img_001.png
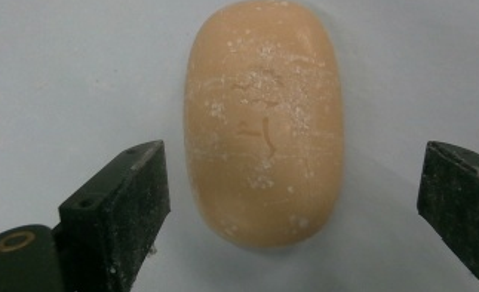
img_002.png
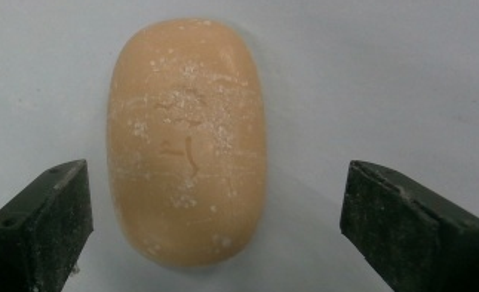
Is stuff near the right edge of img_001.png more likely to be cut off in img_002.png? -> no
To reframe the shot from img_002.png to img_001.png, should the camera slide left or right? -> left
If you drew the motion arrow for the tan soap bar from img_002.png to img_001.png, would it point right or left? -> right
